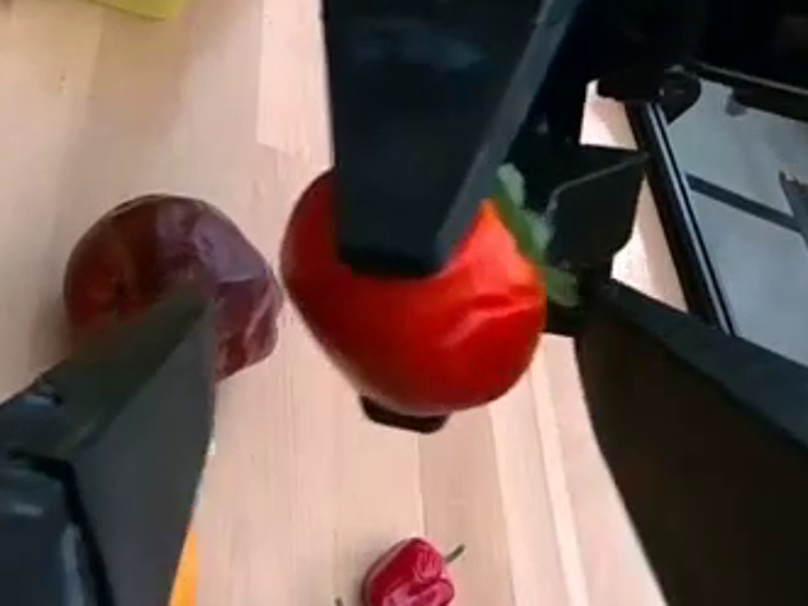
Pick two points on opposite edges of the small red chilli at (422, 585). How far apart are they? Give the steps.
True size ≈ 3.8 cm
Endpoints: (364, 576), (455, 591)
Size in the image = √((455 − 364)² + (591 − 576)²) = 92 px
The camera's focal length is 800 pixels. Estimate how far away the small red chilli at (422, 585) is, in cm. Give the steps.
Distance = focal length × true size ÷ size in the image = 800 × 3.8 ÷ 92 = 33.0 cm
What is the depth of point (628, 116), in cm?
67.9
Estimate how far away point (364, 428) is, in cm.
37.3
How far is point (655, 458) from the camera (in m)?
0.083
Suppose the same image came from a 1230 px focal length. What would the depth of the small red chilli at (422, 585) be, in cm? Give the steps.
Distance = focal length × true size ÷ size in the image = 1230 × 3.8 ÷ 92 = 50.8 cm
